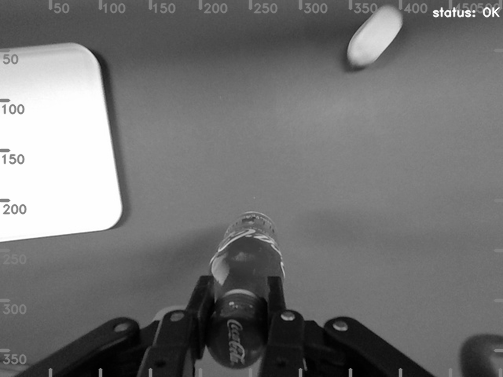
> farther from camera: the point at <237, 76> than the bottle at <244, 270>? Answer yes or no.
yes
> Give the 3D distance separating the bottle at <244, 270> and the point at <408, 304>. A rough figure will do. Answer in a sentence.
The bottle at <244, 270> and the point at <408, 304> are 0.43 m apart.
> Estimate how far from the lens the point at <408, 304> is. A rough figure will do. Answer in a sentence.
From the lens, the point at <408, 304> is about 0.49 m away.
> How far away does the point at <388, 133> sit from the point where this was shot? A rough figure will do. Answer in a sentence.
Relative to the camera, the point at <388, 133> sits at a depth of 0.46 m.
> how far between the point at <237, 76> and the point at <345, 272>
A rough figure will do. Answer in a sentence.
The distance from the point at <237, 76> to the point at <345, 272> is 0.34 m.
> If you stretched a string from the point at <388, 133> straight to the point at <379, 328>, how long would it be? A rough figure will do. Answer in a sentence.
The point at <388, 133> and the point at <379, 328> sit about 0.31 m from each other.
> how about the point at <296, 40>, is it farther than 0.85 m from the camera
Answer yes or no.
no
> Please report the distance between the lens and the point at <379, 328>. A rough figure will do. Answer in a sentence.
From the lens, the point at <379, 328> is about 0.49 m away.
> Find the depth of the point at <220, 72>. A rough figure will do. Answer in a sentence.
The estimated depth of the point at <220, 72> from the camera is 0.44 m.
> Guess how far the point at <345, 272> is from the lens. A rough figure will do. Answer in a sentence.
The distance between the camera and the point at <345, 272> comes out to 0.48 m.
